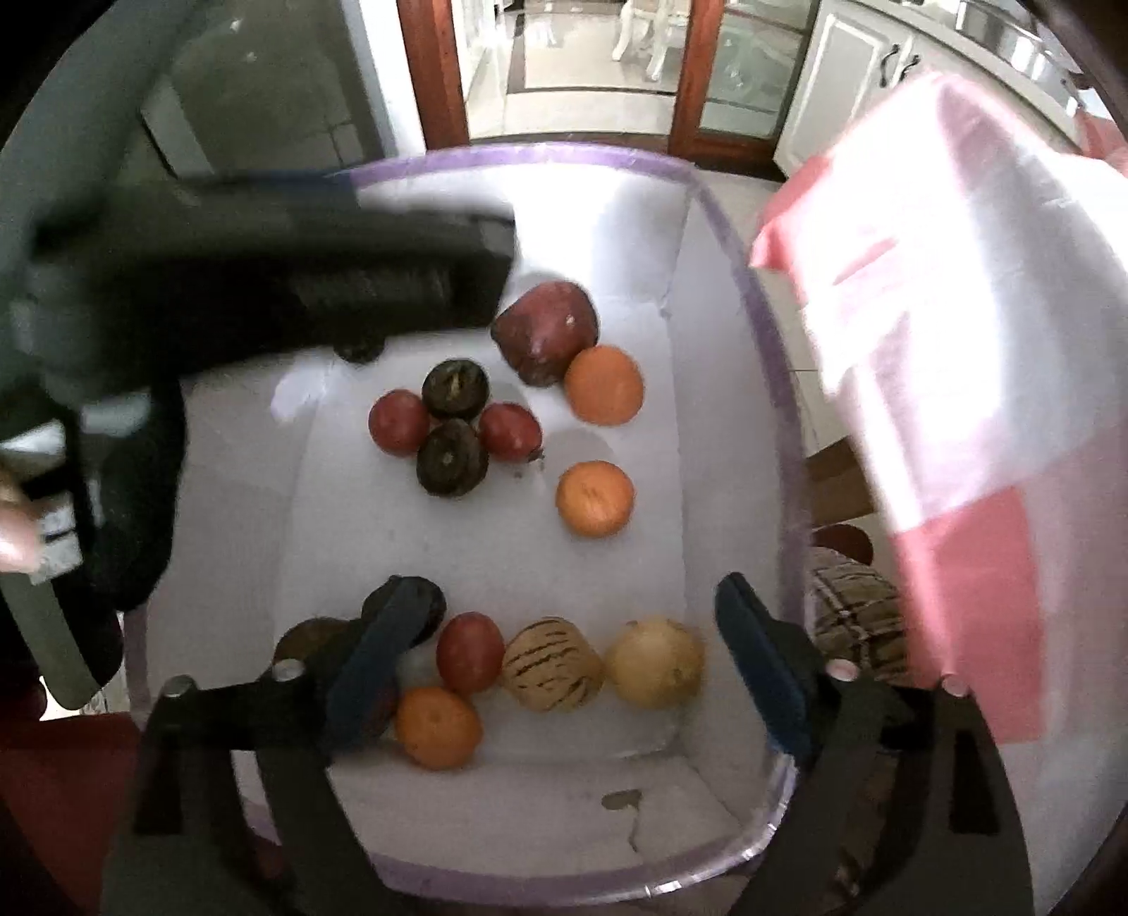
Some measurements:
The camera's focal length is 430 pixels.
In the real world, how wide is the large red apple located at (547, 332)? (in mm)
My estimate is 61 mm.

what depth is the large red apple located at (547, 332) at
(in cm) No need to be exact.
Roughly 23 cm from the viewpoint.

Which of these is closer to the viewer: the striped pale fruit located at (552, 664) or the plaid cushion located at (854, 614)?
The nearer one is the striped pale fruit.

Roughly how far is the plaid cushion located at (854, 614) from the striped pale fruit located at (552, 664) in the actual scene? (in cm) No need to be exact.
27 cm or so.

